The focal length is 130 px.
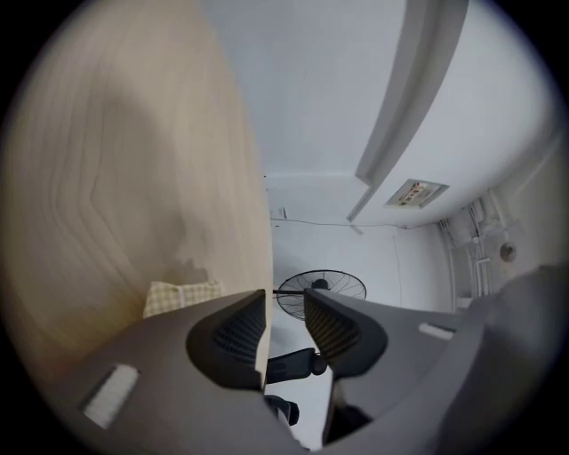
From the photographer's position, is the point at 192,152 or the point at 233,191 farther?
the point at 233,191

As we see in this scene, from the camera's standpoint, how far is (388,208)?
1149 millimetres

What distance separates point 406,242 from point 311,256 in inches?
51.52

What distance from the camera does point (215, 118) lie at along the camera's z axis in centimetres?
17.2

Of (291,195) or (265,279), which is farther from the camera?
(291,195)

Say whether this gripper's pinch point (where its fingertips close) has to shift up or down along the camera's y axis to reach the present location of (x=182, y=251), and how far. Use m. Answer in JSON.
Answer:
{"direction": "up", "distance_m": 0.024}

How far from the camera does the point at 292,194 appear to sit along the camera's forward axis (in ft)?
3.738

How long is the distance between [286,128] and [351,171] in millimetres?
601

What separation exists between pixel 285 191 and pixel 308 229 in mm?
651

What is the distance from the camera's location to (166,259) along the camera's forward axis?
106mm

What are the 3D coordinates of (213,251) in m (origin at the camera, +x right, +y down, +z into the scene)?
(-0.111, 0.039, 0.187)

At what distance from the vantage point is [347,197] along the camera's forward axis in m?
1.135

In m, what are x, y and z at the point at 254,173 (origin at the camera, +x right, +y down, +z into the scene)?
(-0.093, -0.153, 0.369)

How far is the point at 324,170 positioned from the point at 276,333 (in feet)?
5.651

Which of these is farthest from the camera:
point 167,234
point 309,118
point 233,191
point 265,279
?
point 309,118

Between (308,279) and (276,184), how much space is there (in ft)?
2.545

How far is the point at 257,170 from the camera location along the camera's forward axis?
0.394 m

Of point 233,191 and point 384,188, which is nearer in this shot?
point 233,191

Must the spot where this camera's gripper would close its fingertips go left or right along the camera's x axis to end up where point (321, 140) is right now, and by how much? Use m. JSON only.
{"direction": "right", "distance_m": 0.207}

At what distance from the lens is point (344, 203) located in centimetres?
121.8

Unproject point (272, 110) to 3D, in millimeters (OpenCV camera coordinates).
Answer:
(-74, -601, 567)

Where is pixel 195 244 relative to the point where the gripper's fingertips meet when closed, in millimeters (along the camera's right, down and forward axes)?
(-124, -30, 40)

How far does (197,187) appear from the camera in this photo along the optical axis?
15.4cm

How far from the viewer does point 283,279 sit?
144.7 cm

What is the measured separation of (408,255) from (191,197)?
2123mm

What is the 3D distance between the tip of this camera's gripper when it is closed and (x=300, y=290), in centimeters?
119.6

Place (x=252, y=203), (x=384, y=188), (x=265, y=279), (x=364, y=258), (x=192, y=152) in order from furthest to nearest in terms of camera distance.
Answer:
(x=364, y=258) → (x=384, y=188) → (x=265, y=279) → (x=252, y=203) → (x=192, y=152)
